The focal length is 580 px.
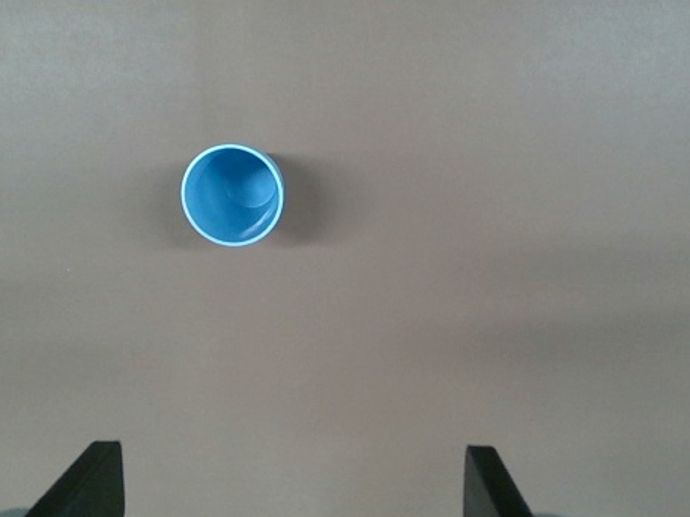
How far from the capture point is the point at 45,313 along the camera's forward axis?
0.566 meters

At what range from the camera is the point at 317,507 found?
618mm

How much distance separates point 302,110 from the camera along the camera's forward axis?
0.529 m

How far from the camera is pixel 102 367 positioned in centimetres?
57.9

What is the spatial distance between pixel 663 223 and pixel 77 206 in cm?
55.9

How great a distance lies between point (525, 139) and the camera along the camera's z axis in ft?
1.765

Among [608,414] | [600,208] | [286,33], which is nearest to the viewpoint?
[286,33]

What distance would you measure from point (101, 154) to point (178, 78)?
101 millimetres

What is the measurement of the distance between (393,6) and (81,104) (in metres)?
0.296

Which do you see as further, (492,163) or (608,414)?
(608,414)

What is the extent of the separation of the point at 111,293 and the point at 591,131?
0.481 metres

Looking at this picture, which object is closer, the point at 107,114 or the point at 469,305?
the point at 107,114

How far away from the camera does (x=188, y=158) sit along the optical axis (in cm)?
53.7

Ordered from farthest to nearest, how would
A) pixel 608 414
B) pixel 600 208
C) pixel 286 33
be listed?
pixel 608 414 → pixel 600 208 → pixel 286 33

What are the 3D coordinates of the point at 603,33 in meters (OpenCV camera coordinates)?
(0.233, -0.203, 0.519)

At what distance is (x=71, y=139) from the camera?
530mm

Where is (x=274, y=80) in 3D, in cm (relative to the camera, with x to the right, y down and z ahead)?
(-6.4, -16.2, 52.3)

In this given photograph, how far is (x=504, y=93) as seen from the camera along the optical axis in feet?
1.735

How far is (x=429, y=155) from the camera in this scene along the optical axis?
540 millimetres

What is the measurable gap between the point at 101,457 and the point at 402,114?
1.465ft

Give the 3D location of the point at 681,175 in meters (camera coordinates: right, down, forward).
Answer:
(0.318, -0.079, 0.548)

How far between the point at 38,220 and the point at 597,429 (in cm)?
59.4
